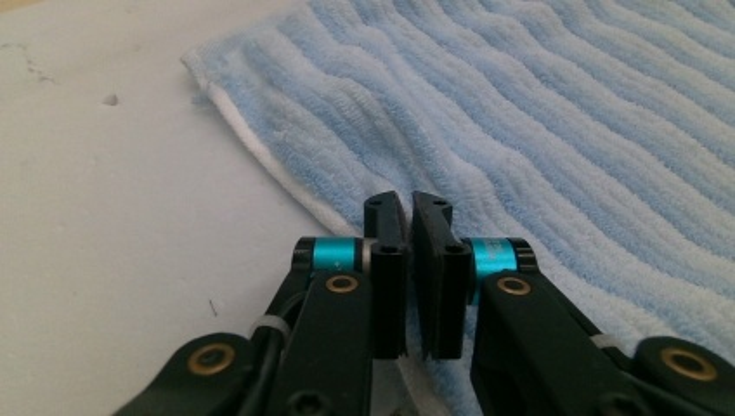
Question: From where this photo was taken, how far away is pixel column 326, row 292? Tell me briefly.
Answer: Looks like 2.7 inches.

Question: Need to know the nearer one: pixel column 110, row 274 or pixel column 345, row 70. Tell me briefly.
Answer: It's pixel column 110, row 274.

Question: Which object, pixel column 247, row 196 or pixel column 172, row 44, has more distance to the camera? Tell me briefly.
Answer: Pixel column 172, row 44 sits farther back.

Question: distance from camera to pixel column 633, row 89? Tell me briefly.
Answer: About 6.0 inches from the camera.

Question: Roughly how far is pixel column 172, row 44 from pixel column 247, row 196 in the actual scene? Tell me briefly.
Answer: Around 3.8 inches.

